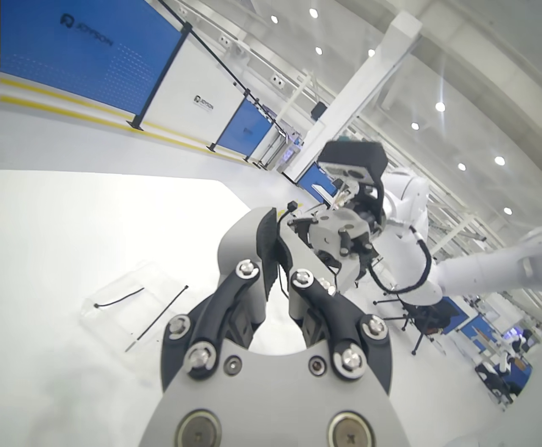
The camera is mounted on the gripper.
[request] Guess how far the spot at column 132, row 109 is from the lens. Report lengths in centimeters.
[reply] It's about 192.1 cm away.
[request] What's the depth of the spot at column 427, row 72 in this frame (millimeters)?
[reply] Roughly 3638 mm from the viewpoint.
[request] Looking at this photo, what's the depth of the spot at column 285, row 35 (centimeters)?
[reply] It's about 460.9 cm away.
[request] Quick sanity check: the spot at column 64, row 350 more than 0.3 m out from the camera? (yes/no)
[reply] no
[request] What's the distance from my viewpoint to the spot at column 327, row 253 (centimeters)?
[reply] Roughly 24.6 cm from the viewpoint.
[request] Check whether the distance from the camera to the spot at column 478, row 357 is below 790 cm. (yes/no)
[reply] yes
